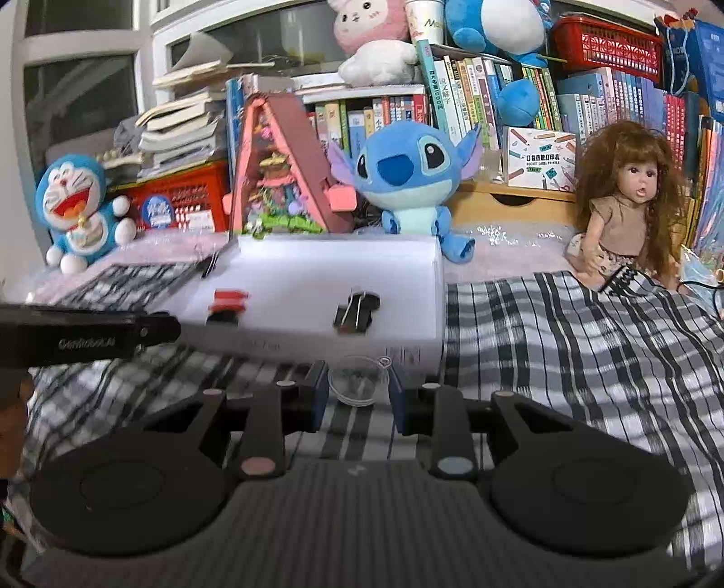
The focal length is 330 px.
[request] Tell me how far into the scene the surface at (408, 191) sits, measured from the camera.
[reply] 0.404 m
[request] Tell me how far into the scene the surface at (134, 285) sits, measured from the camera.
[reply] 0.426 m
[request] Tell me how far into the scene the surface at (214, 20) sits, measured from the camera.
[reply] 0.591 m
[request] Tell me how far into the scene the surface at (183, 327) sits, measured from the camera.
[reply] 0.287 m
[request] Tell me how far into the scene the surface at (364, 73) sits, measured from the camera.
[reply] 0.486 m
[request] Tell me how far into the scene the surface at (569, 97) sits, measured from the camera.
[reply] 0.401 m
